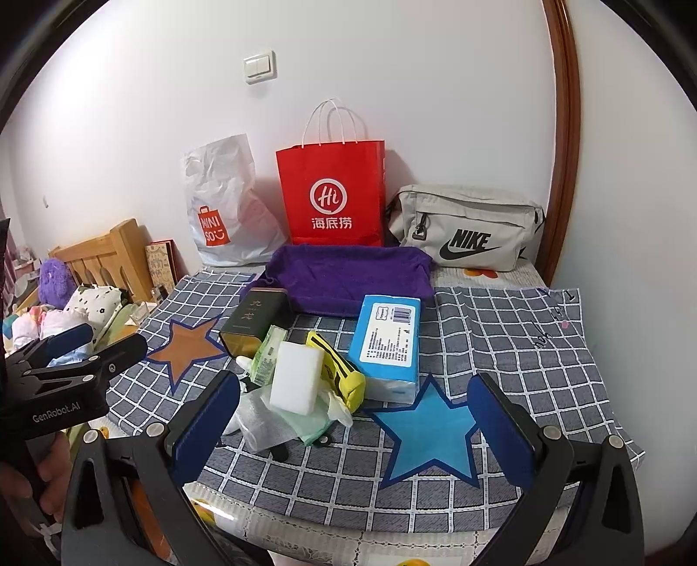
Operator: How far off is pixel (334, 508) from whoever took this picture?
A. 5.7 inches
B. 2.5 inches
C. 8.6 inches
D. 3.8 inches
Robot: C
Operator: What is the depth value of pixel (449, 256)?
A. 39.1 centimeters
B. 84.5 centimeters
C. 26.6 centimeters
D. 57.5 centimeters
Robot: D
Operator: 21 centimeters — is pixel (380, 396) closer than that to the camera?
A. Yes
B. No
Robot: B
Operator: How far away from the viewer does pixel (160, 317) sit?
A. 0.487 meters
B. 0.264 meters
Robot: A
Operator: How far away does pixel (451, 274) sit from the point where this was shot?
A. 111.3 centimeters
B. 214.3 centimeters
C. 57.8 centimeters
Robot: C
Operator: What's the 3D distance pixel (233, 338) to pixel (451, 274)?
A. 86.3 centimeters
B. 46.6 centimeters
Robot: B
